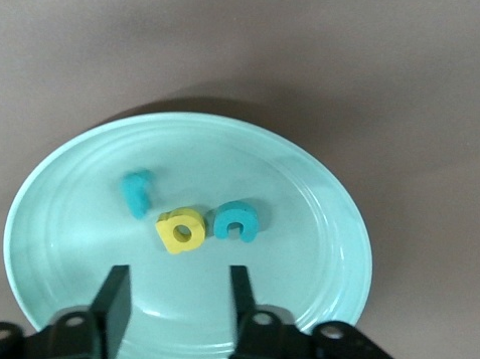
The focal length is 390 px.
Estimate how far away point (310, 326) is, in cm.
23.1
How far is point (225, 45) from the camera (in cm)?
18.5
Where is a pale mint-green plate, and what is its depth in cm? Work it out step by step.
Pixel: (71, 227)
Edge pixels: (4, 244), (368, 244)
Size in pixels = 368 - 4 = 364 px
Actual size ≈ 19.0 cm
Distance = focal length × actual size / size in pixels = 390 × 19.0 / 364 = 20.4 cm
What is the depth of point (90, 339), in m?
0.11
